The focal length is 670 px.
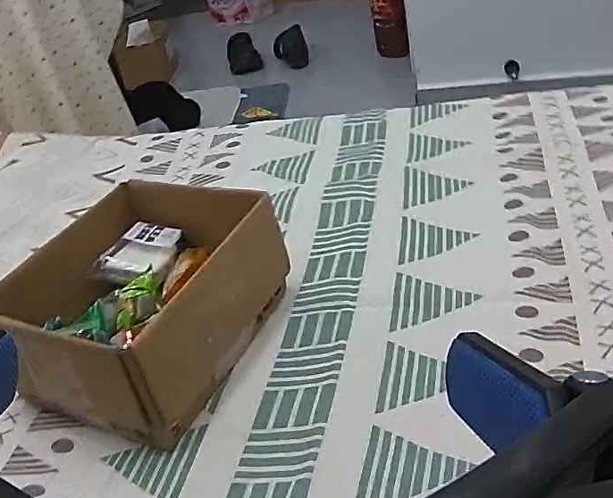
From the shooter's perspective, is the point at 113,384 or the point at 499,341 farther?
the point at 499,341

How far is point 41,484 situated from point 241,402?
15.6 cm

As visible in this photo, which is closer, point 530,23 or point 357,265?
point 357,265

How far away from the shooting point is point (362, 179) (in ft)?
2.273

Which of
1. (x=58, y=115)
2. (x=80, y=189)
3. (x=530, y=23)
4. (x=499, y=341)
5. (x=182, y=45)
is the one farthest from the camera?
(x=182, y=45)

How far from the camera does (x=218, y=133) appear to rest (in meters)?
0.858

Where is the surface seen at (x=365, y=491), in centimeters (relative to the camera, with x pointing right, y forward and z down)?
(3.8, 38.6, 14.7)

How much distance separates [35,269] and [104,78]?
77.2cm

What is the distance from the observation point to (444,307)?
0.517m

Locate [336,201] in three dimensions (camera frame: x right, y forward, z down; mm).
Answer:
(30, 675, -48)

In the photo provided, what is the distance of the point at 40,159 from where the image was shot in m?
0.899

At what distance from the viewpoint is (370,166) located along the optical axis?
0.723 meters

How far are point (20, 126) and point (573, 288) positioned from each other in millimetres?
971

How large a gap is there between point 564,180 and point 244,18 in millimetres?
2357

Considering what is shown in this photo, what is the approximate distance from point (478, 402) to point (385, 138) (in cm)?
66.0

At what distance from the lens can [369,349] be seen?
0.493 meters

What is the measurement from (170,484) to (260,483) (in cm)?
6.0

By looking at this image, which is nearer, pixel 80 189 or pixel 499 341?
pixel 499 341

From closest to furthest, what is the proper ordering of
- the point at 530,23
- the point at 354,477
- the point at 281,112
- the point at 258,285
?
the point at 354,477 → the point at 258,285 → the point at 530,23 → the point at 281,112

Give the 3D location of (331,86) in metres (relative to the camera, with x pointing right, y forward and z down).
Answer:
(0.082, 2.052, -0.509)

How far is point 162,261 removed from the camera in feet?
1.792

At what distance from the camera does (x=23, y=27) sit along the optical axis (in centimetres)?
102.0

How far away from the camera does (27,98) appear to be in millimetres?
1091
